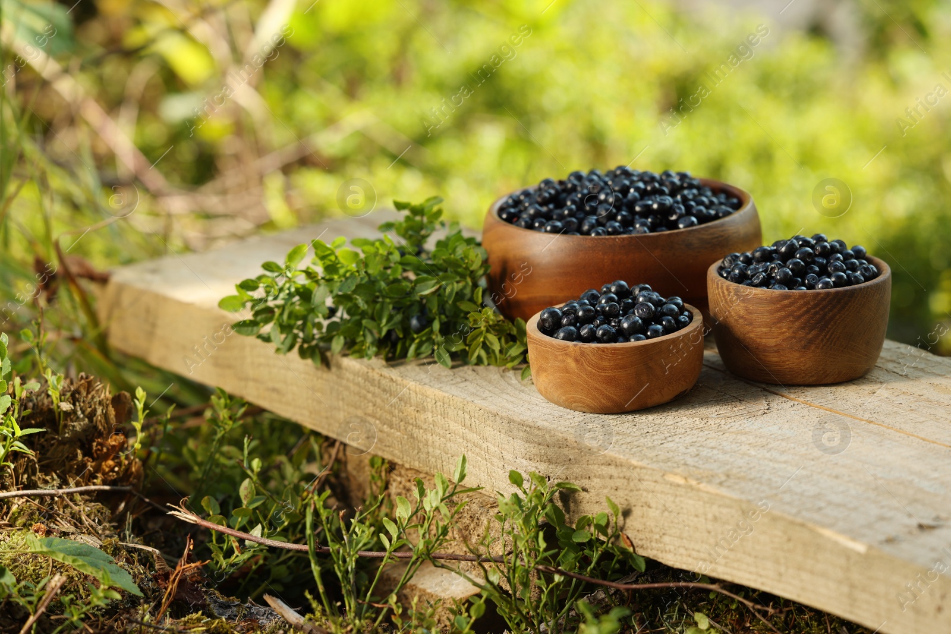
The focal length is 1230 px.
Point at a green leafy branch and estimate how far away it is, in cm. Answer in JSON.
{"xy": [384, 297], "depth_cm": 67.3}
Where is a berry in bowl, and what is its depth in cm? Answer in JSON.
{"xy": [611, 236], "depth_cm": 66.1}
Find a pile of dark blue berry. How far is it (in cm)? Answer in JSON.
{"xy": [616, 204], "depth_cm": 68.6}
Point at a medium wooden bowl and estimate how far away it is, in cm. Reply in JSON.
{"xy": [610, 258], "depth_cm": 65.9}
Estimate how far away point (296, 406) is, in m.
0.73
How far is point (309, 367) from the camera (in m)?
0.71
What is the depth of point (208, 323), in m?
0.78
